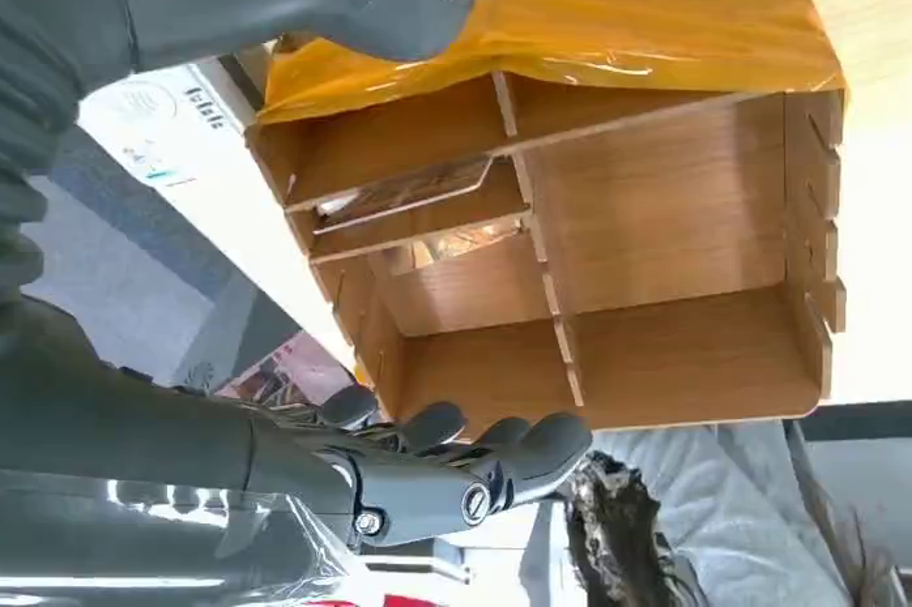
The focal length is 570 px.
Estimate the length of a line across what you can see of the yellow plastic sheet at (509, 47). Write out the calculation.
Physical span ~ 20.0 cm
Edge pixels: (270, 63), (824, 28)
Span in pixels = sqrt((824 - 270)**2 + (63 - 28)**2) = 555 px
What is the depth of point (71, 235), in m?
1.640
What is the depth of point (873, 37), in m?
0.234
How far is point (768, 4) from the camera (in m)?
0.178
